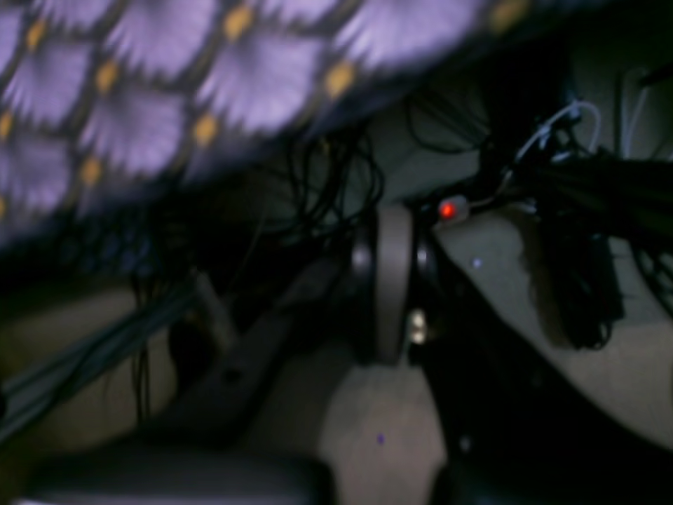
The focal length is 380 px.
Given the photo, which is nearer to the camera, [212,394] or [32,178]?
[212,394]

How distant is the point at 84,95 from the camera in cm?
11.7

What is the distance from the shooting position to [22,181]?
0.131 meters

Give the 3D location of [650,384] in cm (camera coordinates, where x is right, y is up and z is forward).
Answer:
(70.9, -29.8, 76.9)

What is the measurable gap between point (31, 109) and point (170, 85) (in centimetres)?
4.7

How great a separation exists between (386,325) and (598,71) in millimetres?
949

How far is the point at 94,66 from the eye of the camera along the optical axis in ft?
0.373

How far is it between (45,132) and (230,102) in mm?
61

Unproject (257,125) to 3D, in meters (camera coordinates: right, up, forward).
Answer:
(-0.021, 0.034, 0.107)

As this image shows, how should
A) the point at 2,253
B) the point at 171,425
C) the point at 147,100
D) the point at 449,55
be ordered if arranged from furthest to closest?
the point at 2,253
the point at 147,100
the point at 449,55
the point at 171,425

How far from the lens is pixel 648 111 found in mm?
745

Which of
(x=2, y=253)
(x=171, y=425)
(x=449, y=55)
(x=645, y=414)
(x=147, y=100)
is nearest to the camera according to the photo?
(x=171, y=425)

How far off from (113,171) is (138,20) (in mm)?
42

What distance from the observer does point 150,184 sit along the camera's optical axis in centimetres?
12.4

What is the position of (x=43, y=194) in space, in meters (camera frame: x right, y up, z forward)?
(-0.091, 0.018, 0.130)

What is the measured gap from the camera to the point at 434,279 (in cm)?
9.0

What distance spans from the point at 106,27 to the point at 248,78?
4.3 cm

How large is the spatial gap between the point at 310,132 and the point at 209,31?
3.4cm

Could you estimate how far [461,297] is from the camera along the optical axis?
0.266 ft

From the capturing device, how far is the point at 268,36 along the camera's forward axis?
3.83 inches

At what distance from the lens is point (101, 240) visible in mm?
428

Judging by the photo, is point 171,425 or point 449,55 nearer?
point 171,425

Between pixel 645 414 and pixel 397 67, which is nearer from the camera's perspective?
pixel 397 67
